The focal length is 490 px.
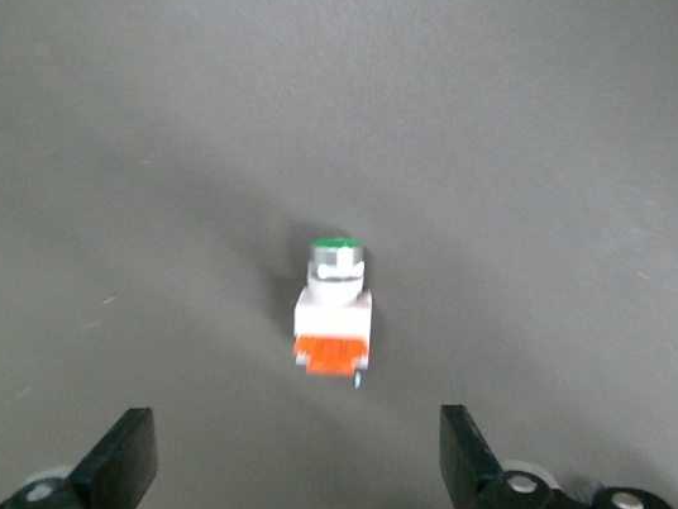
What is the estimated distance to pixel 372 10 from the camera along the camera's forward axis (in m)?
0.23

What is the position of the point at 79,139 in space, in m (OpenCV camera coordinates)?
(-0.135, -0.059, 0.250)

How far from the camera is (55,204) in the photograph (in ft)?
0.85

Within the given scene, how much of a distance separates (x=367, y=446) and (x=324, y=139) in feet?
0.58

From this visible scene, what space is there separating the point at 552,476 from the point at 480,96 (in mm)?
218

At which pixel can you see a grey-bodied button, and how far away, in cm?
(335, 312), 23.8 cm

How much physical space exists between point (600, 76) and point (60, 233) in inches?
11.25

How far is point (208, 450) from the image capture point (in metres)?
0.29

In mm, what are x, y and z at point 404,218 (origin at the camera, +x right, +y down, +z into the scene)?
(33, -18, 251)

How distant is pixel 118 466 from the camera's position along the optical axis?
0.407 ft

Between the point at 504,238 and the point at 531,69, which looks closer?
the point at 531,69

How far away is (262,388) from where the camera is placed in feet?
0.93

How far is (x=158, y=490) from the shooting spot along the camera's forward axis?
1.003 feet

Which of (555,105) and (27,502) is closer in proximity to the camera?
(27,502)

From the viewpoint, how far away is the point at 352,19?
228 mm

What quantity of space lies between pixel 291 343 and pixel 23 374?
0.17 metres

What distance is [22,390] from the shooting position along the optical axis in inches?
11.53
